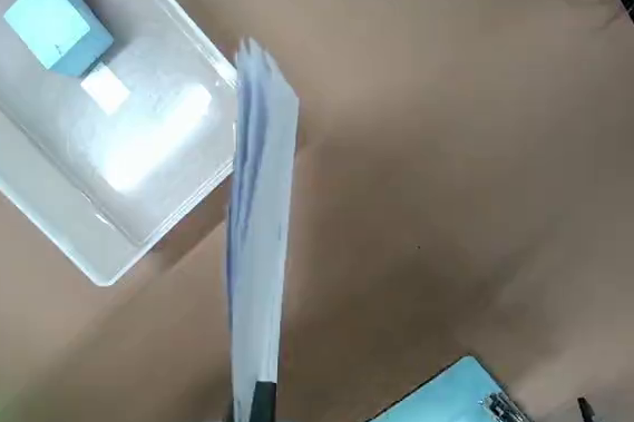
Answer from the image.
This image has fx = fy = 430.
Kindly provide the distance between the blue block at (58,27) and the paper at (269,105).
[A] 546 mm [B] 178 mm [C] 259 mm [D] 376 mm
[D] 376 mm
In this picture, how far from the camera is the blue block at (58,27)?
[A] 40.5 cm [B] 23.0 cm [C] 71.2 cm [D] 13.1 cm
[A] 40.5 cm
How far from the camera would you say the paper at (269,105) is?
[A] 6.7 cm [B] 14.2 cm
[B] 14.2 cm
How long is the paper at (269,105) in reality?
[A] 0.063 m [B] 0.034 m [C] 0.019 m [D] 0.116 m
[D] 0.116 m
